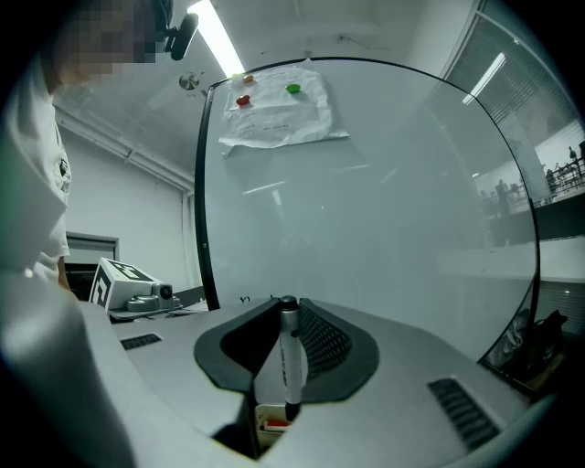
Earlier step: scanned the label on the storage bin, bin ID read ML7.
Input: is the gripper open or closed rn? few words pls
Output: closed on an object
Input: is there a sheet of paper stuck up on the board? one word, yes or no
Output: yes
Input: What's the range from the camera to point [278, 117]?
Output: 19.2 cm
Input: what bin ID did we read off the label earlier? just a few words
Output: bin ID ML7
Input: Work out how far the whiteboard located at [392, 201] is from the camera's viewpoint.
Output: 15.8 cm
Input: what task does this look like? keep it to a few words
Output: handling a whiteboard marker
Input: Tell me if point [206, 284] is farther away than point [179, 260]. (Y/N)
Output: N
